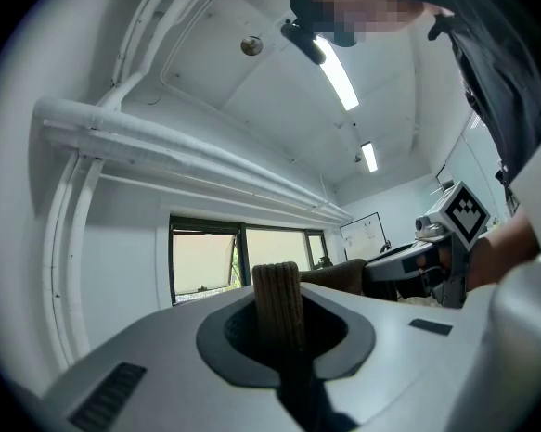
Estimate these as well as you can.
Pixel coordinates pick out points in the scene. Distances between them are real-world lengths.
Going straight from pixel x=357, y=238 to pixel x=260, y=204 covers 223 cm.
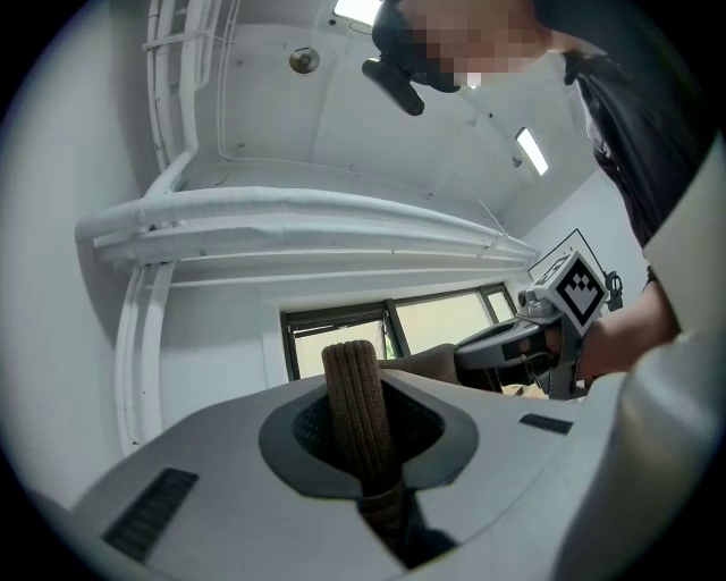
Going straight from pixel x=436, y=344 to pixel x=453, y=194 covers 238 cm.
